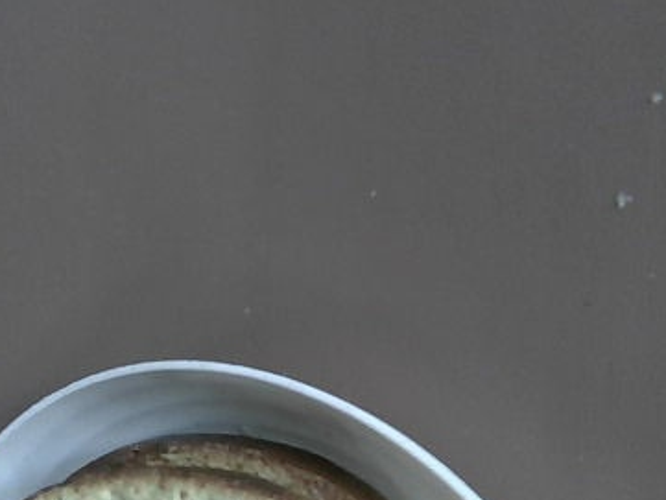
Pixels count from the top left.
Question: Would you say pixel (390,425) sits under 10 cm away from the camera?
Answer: No.

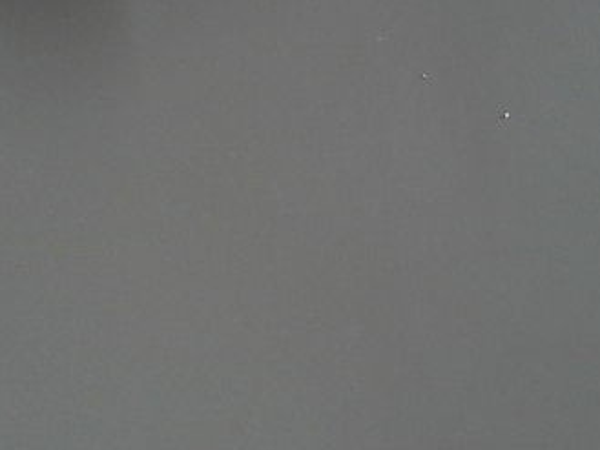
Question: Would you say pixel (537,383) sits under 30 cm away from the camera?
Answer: No.

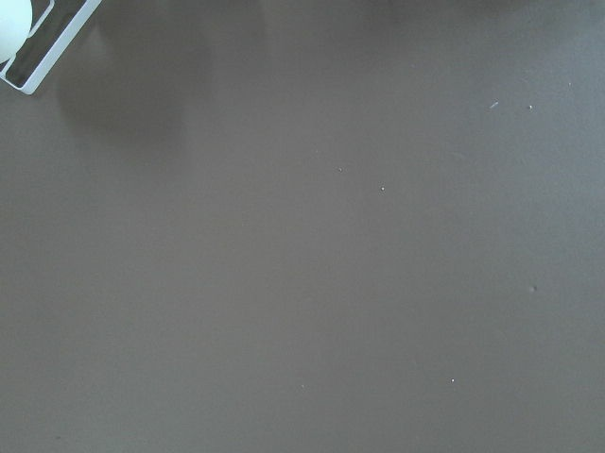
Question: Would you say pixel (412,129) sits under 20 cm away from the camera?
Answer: No.

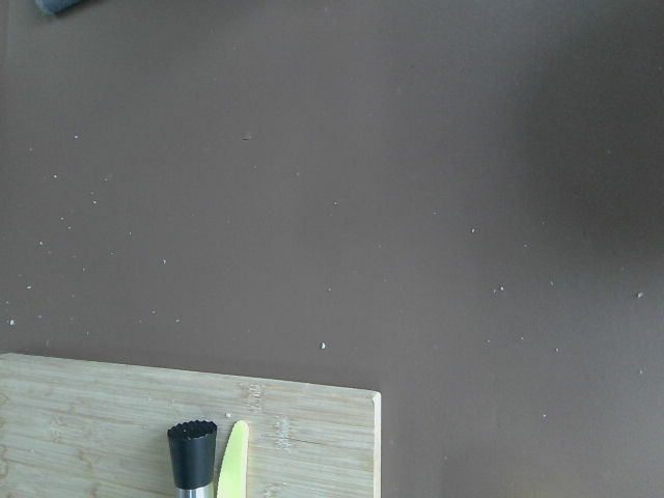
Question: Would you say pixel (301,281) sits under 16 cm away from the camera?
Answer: No.

